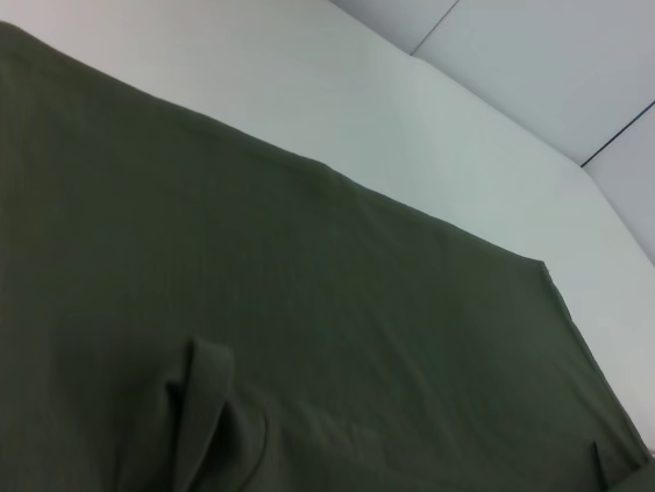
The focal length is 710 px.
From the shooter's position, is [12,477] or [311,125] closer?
[12,477]

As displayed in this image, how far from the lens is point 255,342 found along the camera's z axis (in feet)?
1.15

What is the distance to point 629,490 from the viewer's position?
17.87 inches

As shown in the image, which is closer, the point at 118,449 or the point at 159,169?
the point at 118,449

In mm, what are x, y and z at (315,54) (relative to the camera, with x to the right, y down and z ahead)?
(-11, -186, 684)

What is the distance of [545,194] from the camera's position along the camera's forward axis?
34.51 inches

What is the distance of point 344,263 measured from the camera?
0.45 metres

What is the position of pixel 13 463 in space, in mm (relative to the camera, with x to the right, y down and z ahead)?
(-104, 72, 238)

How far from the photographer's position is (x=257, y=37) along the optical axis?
615 mm

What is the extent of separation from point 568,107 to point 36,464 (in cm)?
96.6

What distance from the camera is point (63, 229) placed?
1.044 ft

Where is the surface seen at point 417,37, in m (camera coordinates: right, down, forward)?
(0.115, -0.267, 0.907)

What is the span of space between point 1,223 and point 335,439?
6.98 inches

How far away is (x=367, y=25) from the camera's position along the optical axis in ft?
2.87

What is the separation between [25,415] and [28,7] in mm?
270

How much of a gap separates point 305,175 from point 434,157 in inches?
9.68

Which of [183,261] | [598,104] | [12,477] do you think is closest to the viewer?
[12,477]

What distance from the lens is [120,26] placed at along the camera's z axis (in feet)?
1.56

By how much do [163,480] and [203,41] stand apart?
37.2 centimetres

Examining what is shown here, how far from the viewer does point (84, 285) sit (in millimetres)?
306

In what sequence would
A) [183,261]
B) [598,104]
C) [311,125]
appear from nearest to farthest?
[183,261] < [311,125] < [598,104]

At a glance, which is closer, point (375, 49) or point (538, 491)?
point (538, 491)

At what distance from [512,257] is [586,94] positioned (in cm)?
50.5
